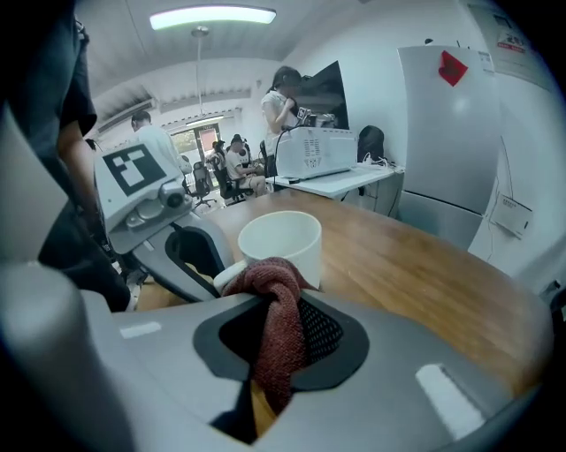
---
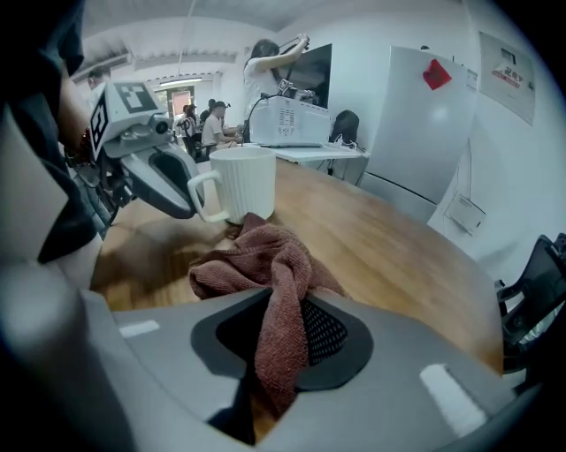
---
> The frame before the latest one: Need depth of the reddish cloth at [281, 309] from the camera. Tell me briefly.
Roughly 7.1 centimetres from the viewpoint.
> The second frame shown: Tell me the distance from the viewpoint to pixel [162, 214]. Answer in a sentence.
Its depth is about 20.5 centimetres.
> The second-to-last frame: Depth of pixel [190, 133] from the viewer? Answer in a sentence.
I'd estimate 373.5 centimetres.
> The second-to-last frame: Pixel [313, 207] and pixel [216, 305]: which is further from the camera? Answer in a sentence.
Pixel [313, 207] is the farther one.
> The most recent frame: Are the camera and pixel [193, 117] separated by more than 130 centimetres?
Yes
